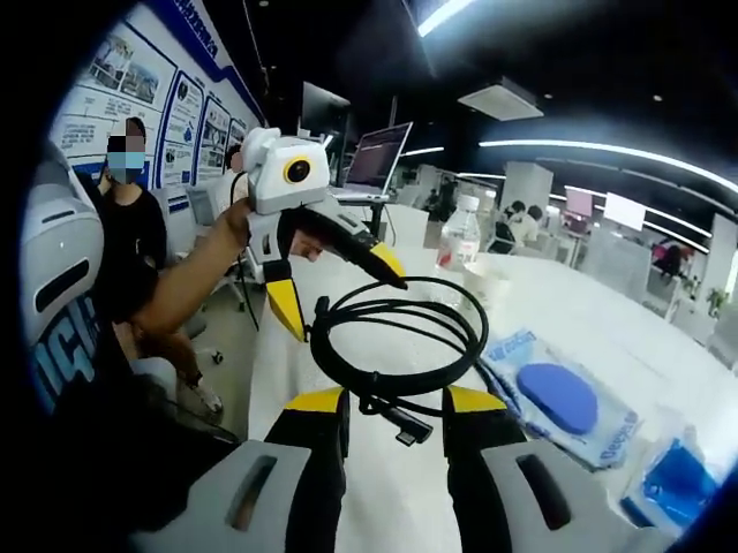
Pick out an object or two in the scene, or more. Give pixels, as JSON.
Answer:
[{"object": "posters", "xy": [111, 98]}, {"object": "blue pack", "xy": [675, 484]}]

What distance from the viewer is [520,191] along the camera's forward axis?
13.082 feet

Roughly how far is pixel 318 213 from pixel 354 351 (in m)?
0.149

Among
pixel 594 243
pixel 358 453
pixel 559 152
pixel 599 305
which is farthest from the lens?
pixel 559 152

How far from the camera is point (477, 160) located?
4.372 metres

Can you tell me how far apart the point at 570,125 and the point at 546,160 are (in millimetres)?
1142

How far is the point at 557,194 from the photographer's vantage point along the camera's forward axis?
346.1cm

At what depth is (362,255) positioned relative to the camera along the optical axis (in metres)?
0.225

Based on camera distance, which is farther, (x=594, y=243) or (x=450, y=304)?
(x=594, y=243)

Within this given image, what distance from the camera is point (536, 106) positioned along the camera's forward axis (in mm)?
2330

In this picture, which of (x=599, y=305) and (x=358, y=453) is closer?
(x=358, y=453)

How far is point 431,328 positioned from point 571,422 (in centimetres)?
21.3

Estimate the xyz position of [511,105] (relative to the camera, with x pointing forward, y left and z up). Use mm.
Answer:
(2537, -1746, 2546)

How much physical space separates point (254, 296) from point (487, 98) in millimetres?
3814

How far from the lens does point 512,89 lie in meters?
2.160

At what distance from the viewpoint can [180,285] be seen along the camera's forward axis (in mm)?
211

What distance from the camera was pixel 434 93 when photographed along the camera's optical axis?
317.0cm

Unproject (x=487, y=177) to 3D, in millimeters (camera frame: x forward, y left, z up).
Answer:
(4384, -1961, 2100)
